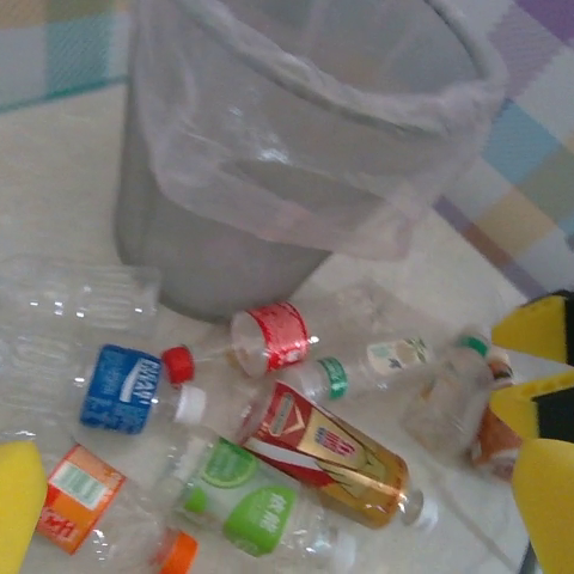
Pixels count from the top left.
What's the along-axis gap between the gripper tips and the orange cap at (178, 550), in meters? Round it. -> 0.14 m
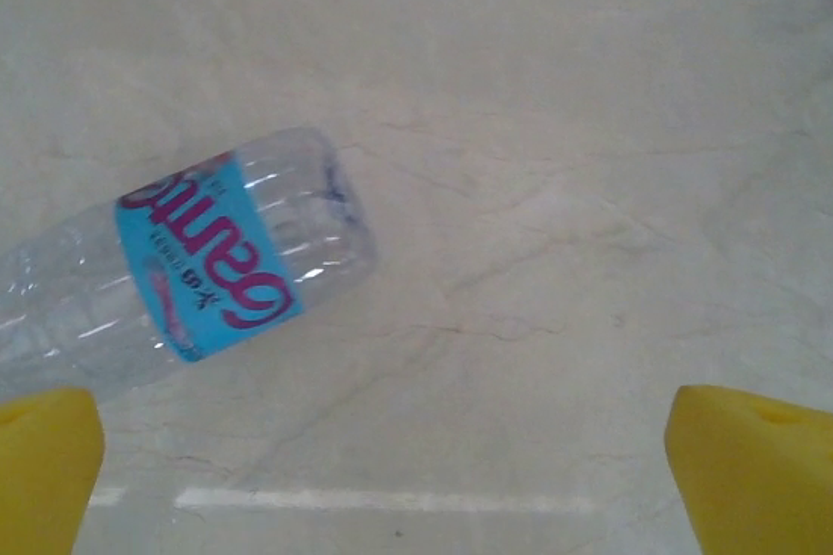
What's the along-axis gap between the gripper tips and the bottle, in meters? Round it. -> 0.10 m
